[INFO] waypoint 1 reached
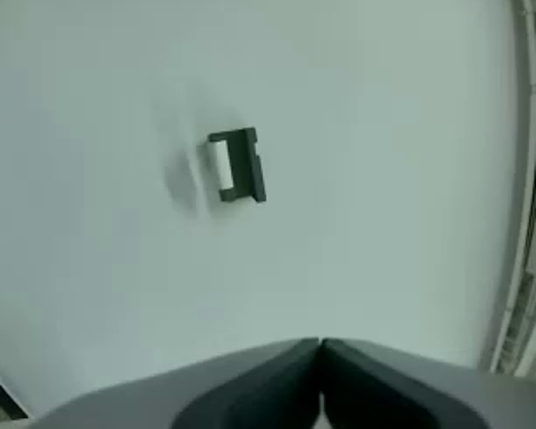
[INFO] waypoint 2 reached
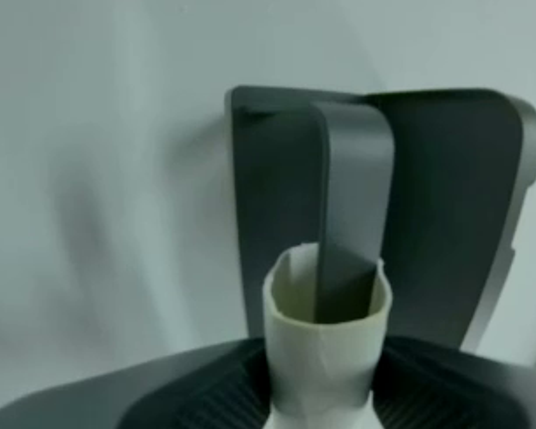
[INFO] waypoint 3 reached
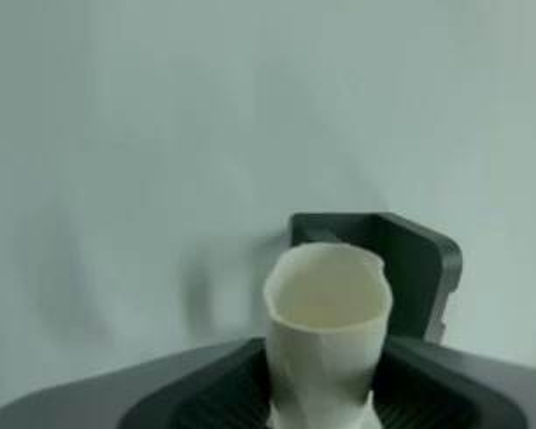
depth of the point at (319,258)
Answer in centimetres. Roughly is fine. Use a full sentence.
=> From the lens, the point at (319,258) is about 10 centimeters away.
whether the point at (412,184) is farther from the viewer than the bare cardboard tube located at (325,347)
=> Yes.
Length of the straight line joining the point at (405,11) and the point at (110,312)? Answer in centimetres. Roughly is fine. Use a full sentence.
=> The point at (405,11) and the point at (110,312) sit about 33 centimeters from each other.
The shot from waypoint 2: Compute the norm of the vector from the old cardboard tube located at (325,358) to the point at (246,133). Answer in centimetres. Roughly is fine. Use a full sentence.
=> From the old cardboard tube located at (325,358) to the point at (246,133) it is 9 centimeters.
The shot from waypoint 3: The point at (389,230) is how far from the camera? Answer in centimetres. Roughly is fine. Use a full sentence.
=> The image puts the point at (389,230) at a depth of 18 centimeters.
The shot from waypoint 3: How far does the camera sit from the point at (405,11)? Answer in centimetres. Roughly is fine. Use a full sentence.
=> In camera coordinates, the point at (405,11) has a depth of 16 centimeters.
